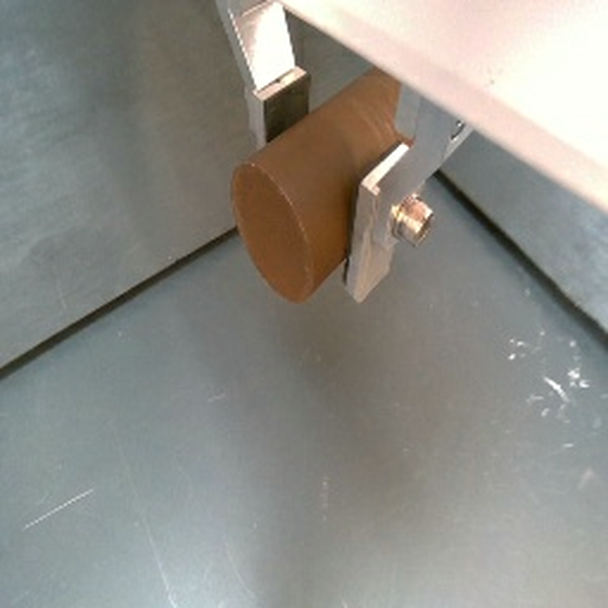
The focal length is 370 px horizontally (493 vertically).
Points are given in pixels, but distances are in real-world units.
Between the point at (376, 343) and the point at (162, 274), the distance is 13.5 cm.
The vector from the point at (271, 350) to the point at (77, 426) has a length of 10.5 cm.
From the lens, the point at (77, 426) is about 18.9 cm away.
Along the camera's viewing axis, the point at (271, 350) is 21.3 cm out.
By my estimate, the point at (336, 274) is 23.8 cm from the camera.
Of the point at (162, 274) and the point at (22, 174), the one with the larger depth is the point at (162, 274).
